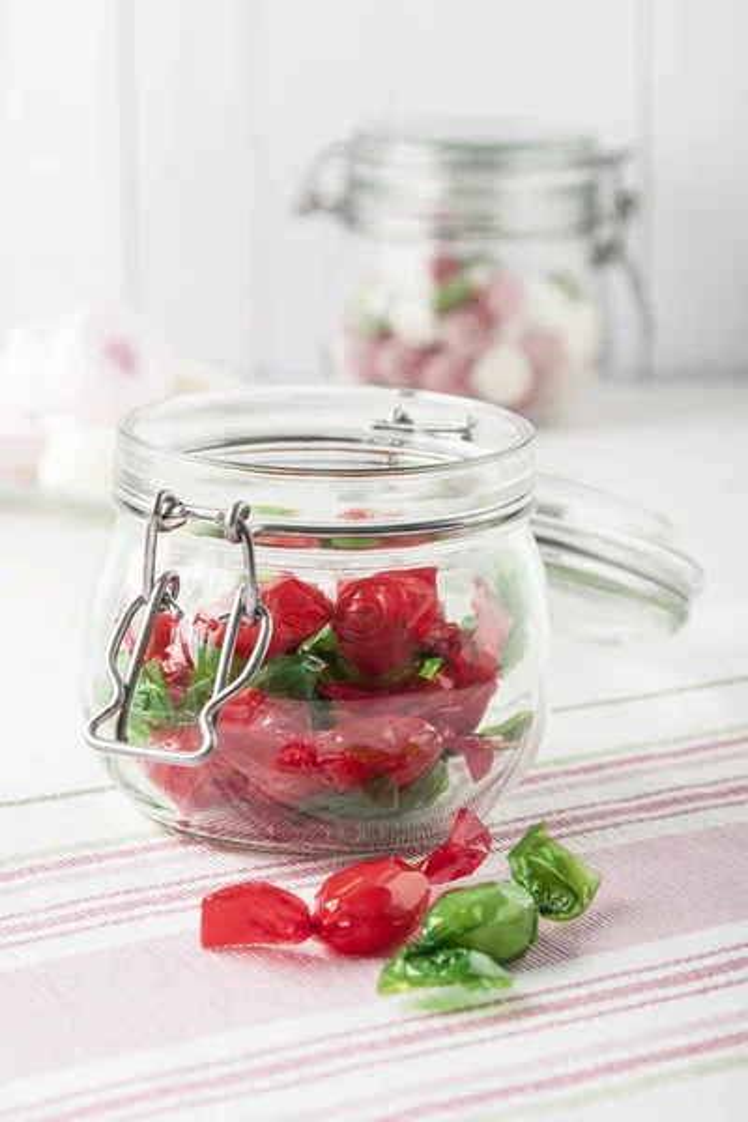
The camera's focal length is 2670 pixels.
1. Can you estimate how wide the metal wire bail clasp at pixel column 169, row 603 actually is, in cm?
3.2 centimeters
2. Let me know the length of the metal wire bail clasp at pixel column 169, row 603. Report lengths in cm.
6.0 centimeters
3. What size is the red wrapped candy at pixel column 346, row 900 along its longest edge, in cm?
6.5 centimeters
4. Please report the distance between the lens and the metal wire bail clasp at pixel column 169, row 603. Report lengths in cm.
61.2 centimeters
